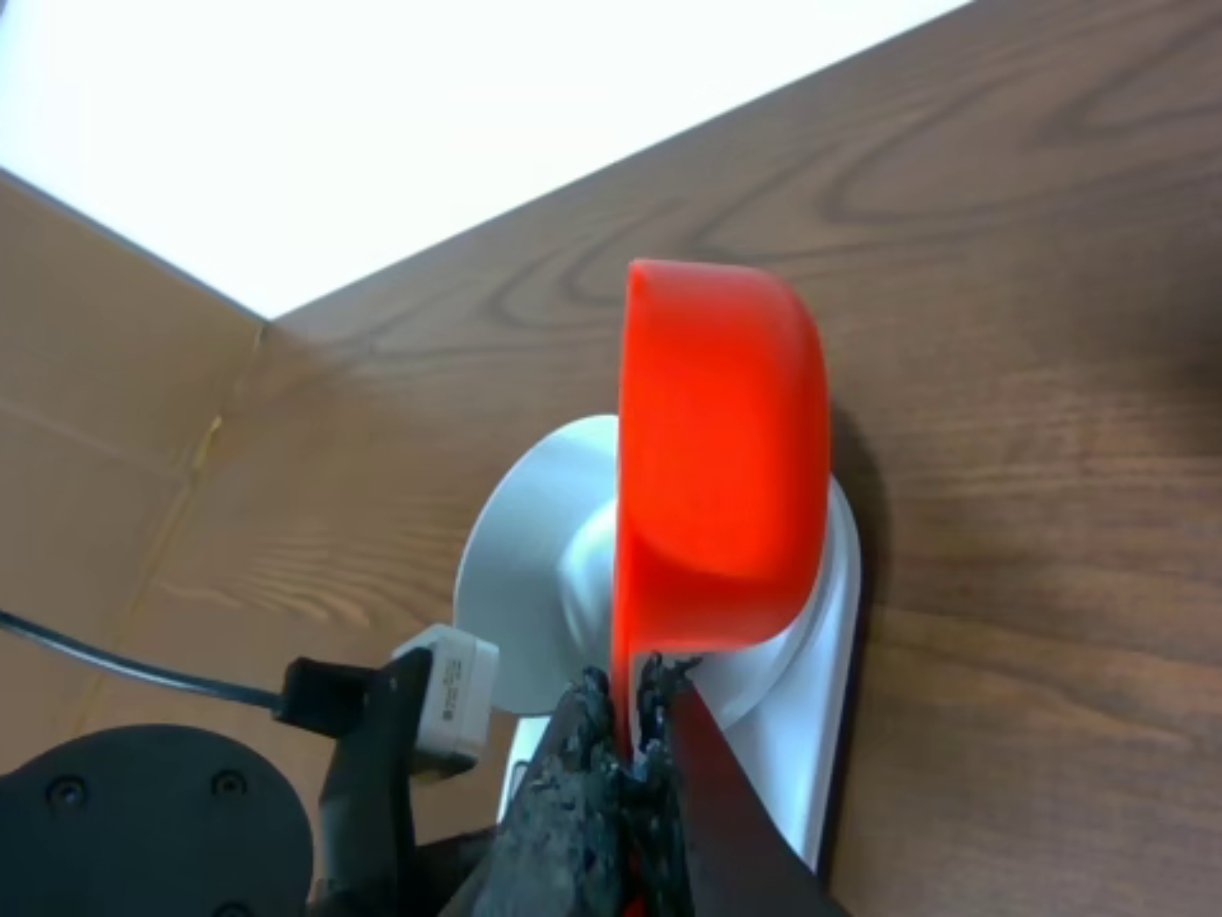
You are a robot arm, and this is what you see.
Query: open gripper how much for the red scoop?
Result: The estimated width of the red scoop is 2.5 cm.
